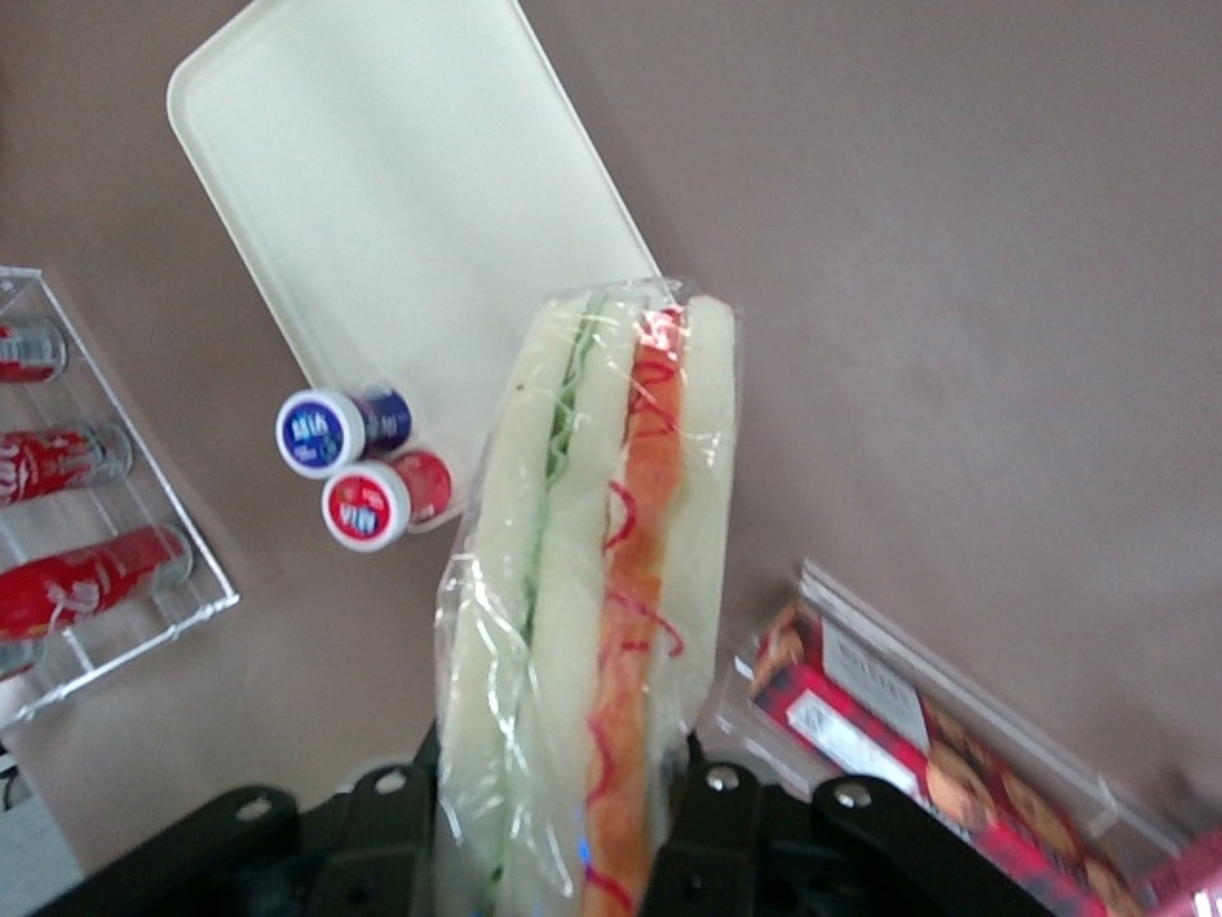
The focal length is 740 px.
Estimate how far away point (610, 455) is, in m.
0.150
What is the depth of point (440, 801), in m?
0.114
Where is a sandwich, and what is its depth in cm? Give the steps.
Pixel: (590, 593)
Edges: (442, 588), (720, 612)
Apparent size = sqrt((720 - 442)^2 + (612 - 588)^2) = 279 px
Real size: about 5.3 cm
Distance = focal length * real size / apparent size = 740 * 5.3 / 279 = 14.1 cm
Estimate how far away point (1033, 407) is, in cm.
44.6
